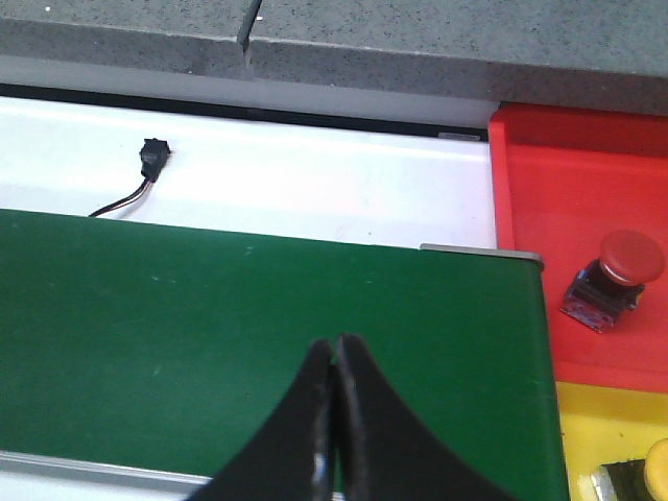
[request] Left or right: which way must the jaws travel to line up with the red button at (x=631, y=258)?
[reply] right
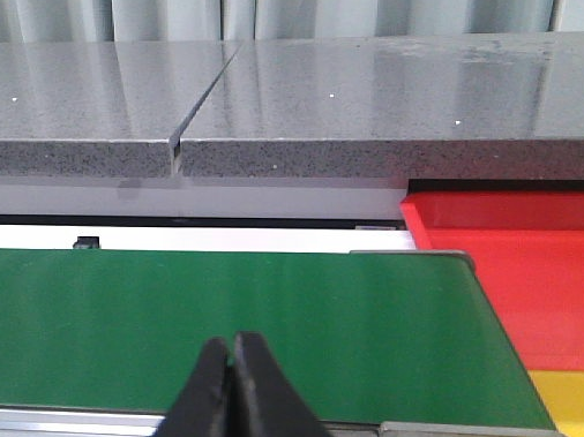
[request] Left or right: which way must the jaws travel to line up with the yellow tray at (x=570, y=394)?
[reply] right
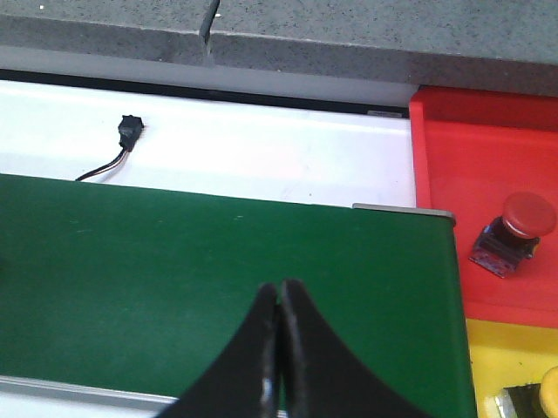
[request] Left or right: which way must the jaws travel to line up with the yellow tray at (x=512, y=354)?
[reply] right
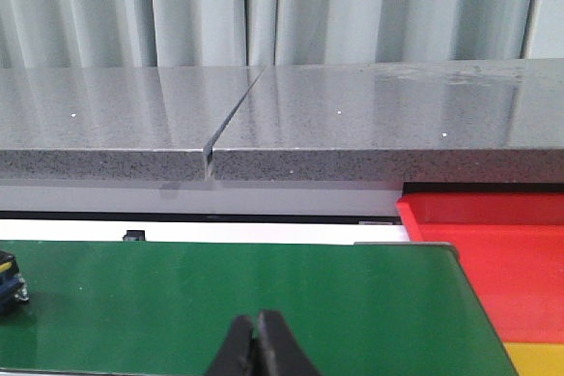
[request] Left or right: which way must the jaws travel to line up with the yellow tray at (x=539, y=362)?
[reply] right
